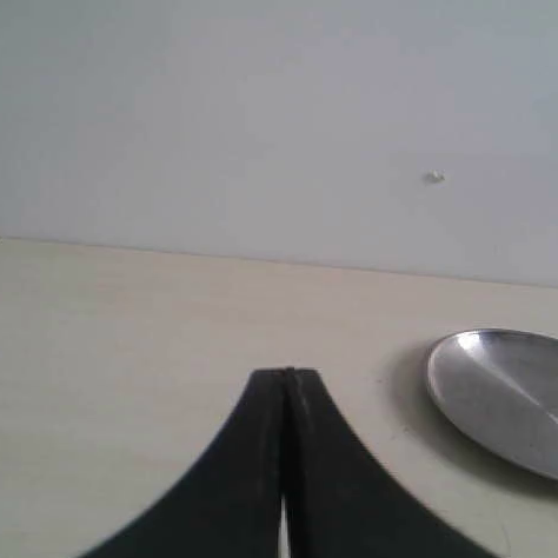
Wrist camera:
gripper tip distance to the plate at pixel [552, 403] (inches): 17.3
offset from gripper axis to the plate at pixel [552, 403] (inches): right 8.8, down 8.4
